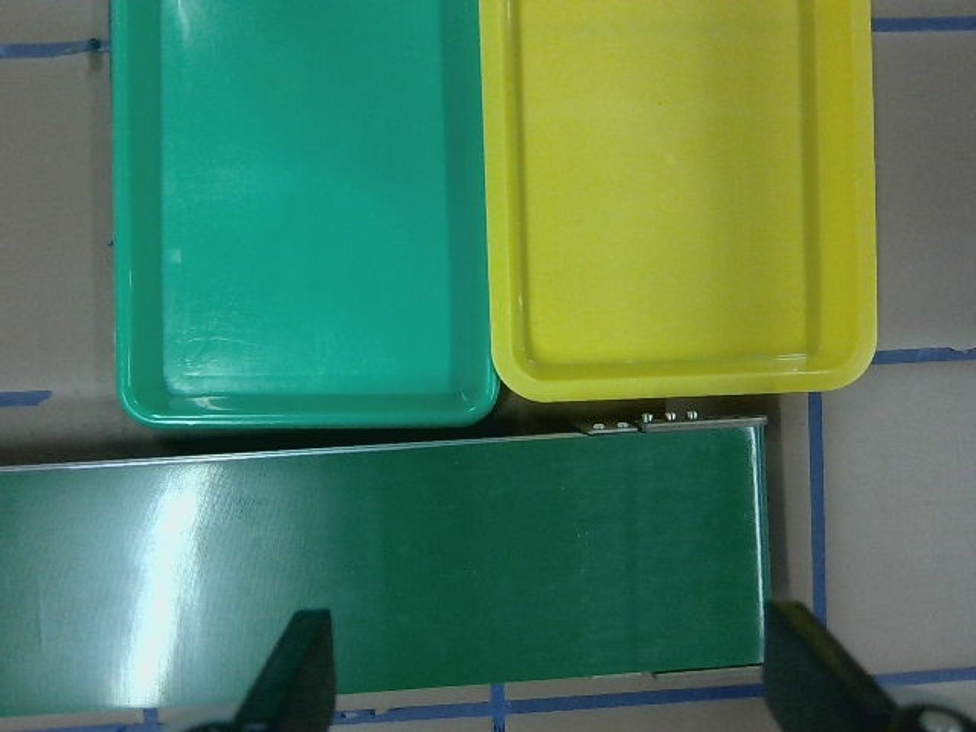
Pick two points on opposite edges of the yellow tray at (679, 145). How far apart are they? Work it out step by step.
Physical span ≈ 26.3 cm
Opposite edges: (489, 201), (873, 188)
Apparent span = √((873 − 489)² + (201 − 188)²) = 384 px
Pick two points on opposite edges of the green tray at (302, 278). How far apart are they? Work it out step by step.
Physical span ≈ 24.4 cm
Opposite edges: (117, 215), (483, 209)
Apparent span = √((483 − 117)² + (215 − 209)²) = 366 px
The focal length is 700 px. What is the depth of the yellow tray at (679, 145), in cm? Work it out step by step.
Distance from the camera = focal length × physical span / apparent span = 700 × 26.3 / 384 = 47.9 cm
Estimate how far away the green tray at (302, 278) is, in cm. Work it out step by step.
Distance from the camera = focal length × physical span / apparent span = 700 × 24.4 / 366 = 46.7 cm
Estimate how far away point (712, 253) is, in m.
0.51
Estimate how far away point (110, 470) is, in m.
0.42
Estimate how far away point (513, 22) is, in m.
0.49
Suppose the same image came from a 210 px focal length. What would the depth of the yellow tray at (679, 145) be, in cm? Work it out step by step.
Distance from the camera = focal length × physical span / apparent span = 210 × 26.3 / 384 = 14.4 cm
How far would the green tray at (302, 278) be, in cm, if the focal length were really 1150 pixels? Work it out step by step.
Distance from the camera = focal length × physical span / apparent span = 1150 × 24.4 / 366 = 76.7 cm
